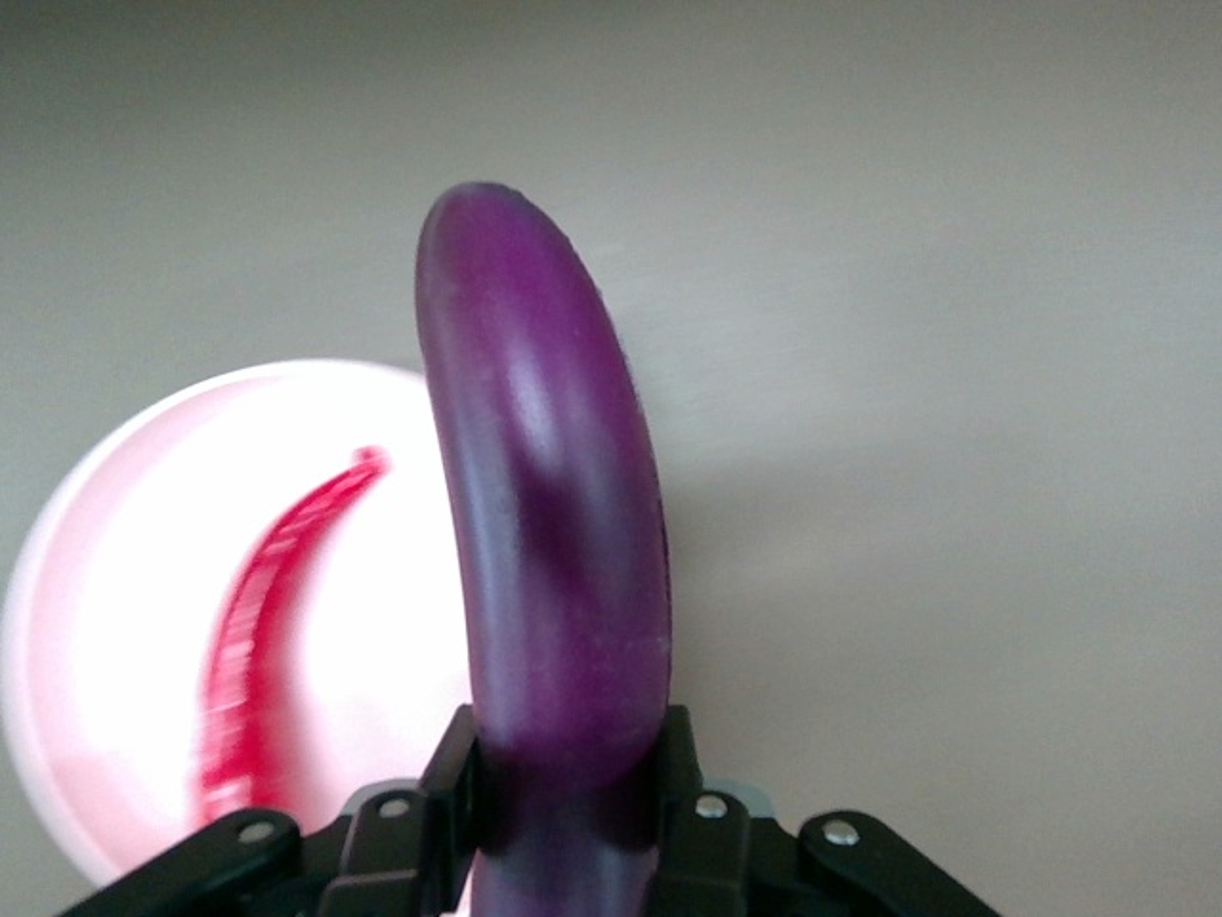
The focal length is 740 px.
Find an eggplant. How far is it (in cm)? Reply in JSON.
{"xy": [537, 409], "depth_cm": 11.9}
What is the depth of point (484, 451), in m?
0.123
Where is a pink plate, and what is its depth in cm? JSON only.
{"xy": [138, 545], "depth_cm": 25.5}
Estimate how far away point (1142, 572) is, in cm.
26.9
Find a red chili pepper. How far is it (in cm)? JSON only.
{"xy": [249, 765], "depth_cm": 25.9}
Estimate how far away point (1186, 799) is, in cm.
27.1
